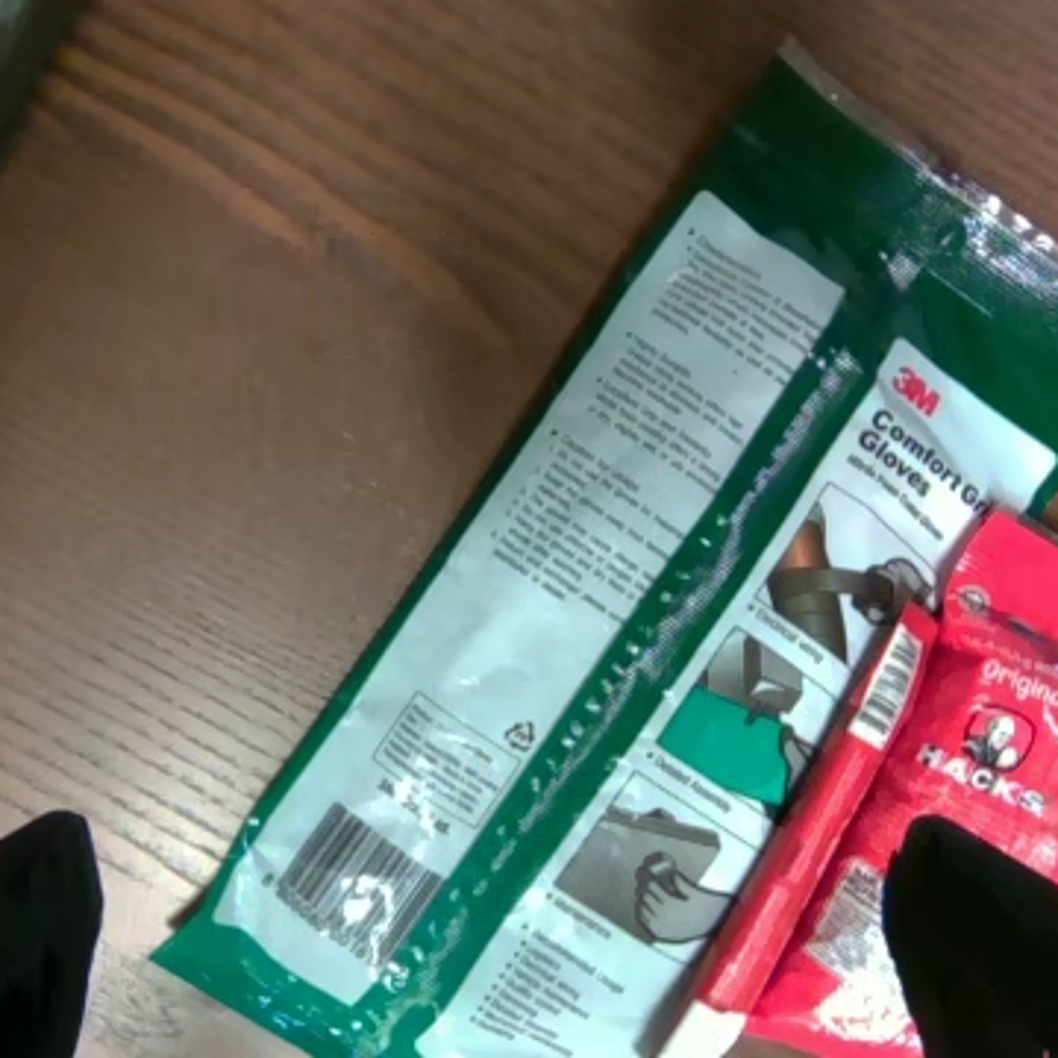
the white barcode located at column 357, row 886 measured width (m) ... 0.04
depth reading for the white barcode located at column 357, row 886 (m) ... 0.26
